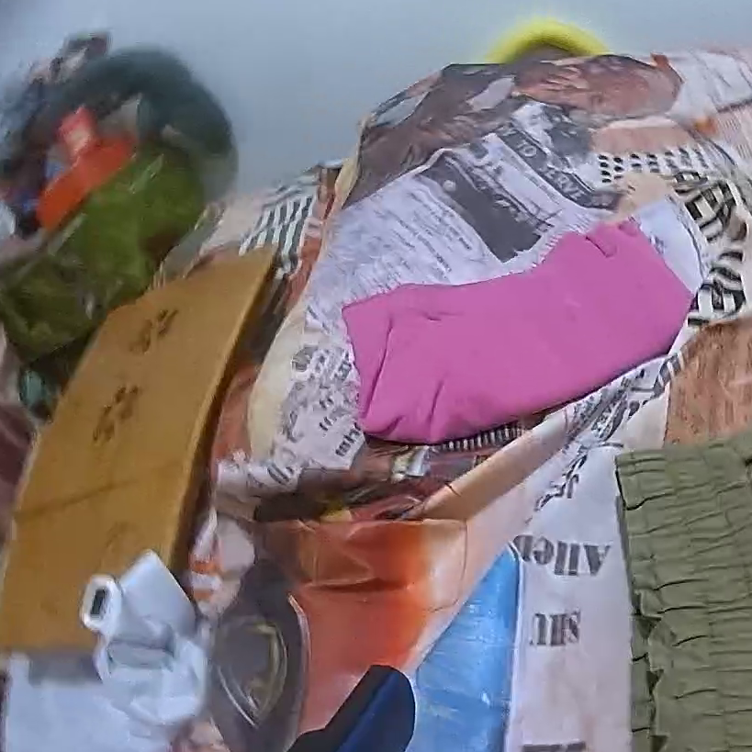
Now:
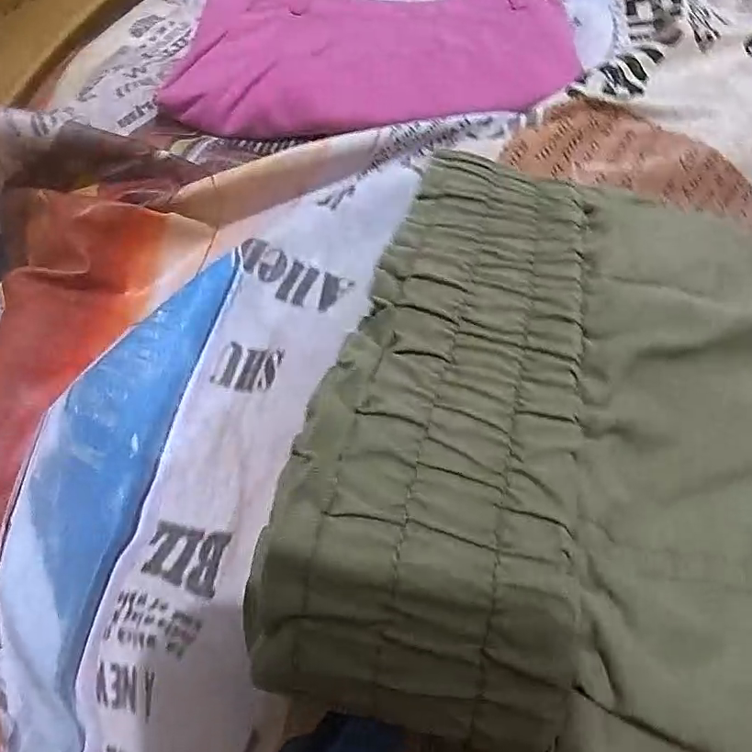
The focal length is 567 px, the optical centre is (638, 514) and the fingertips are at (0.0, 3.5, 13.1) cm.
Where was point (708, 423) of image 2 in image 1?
out of view
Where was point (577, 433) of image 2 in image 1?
out of view
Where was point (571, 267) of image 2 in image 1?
out of view
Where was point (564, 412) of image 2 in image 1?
out of view
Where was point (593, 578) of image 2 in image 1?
out of view
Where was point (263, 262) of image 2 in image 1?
[535, 550]
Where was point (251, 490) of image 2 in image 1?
[592, 713]
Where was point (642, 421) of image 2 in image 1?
out of view
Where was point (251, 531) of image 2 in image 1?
[602, 740]
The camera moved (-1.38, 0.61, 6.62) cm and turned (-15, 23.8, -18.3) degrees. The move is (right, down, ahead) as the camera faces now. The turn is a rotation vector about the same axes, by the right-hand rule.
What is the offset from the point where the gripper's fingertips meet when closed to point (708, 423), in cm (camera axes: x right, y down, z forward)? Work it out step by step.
In image 1: out of view, so can't triangulate
Estimated depth ~ 14.4 cm
Right of the camera = (x - centre x) * depth / focal length = (708 - 638) * 14.4 / 567 = 1.8 cm
Down from the camera = (y - centre y) * depth / focal length = (423 - 514) * 14.4 / 567 = -2.3 cm
Offset = (right, down, depth) - fingertips = (1.8, -2.3, 14.4) - (0.0, 3.5, 13.1) = (1.8, -5.8, 1.3) cm
Is that point where the fingertips would close? no
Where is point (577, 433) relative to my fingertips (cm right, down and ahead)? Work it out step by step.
In image 1: out of view, so can't triangulate
Estimated depth ~ 11.3 cm
Right of the camera = (x - centre x) * depth / focal length = (577 - 638) * 11.3 / 567 = -1.2 cm
Down from the camera = (y - centre y) * depth / focal length = (433 - 514) * 11.3 / 567 = -1.6 cm
Offset = (right, down, depth) - fingertips = (-1.2, -1.6, 11.3) - (0.0, 3.5, 13.1) = (-1.2, -5.1, -1.8) cm
Is that point where the fingertips would close? no
